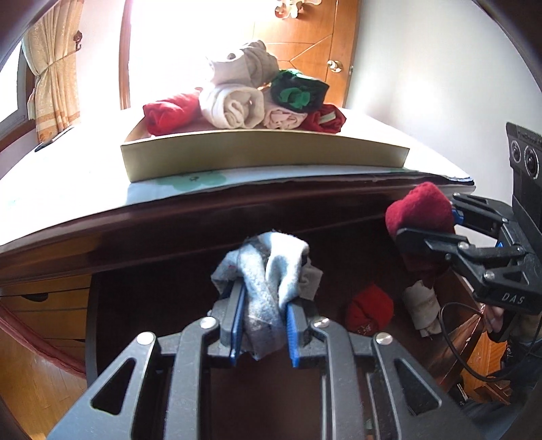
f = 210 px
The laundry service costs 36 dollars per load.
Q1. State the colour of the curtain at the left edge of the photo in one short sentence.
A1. The curtain is beige.

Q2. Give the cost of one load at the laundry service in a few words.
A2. 36 dollars

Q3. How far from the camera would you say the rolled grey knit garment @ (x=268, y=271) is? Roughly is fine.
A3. Looks like 10 cm.

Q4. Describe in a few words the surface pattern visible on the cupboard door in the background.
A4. Wood grain

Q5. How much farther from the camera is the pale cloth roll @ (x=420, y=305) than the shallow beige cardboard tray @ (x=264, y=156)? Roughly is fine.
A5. 8 cm, approximately.

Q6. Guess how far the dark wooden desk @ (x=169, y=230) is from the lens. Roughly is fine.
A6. About 11 cm.

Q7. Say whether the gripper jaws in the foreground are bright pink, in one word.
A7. No

